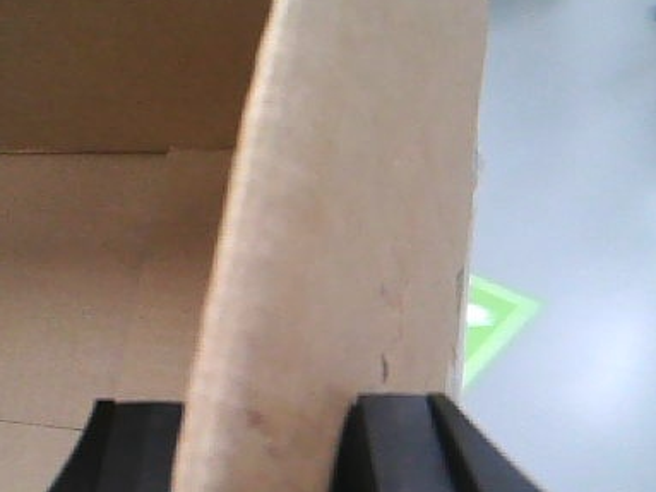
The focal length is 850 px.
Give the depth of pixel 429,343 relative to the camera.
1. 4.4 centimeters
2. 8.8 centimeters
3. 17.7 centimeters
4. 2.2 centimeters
3
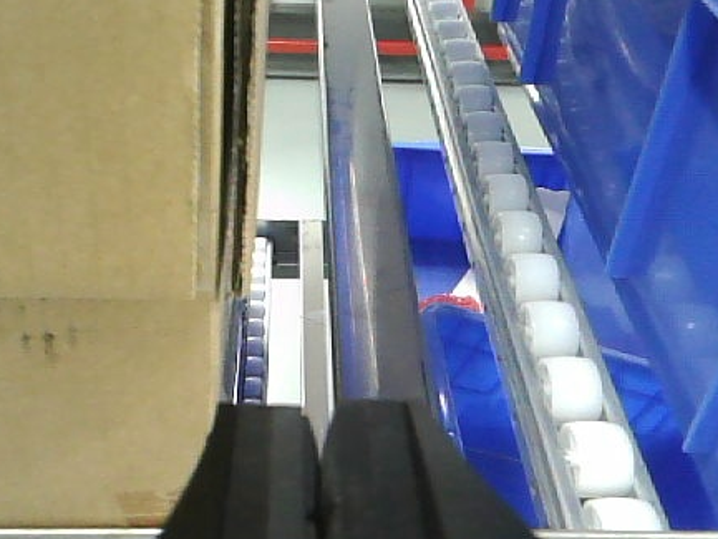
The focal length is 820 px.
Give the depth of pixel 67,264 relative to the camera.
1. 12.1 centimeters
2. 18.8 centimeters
2
